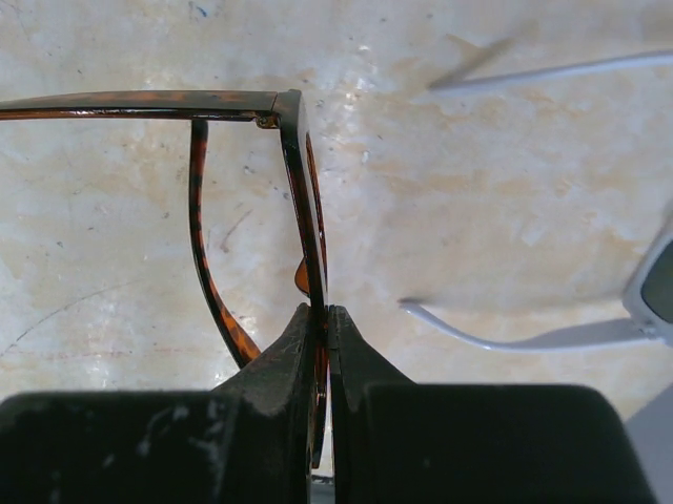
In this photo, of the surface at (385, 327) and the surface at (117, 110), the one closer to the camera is the surface at (117, 110).
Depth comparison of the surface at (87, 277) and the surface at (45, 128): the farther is the surface at (87, 277).
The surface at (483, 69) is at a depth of 16.8 cm.
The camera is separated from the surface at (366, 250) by 21.0 cm.
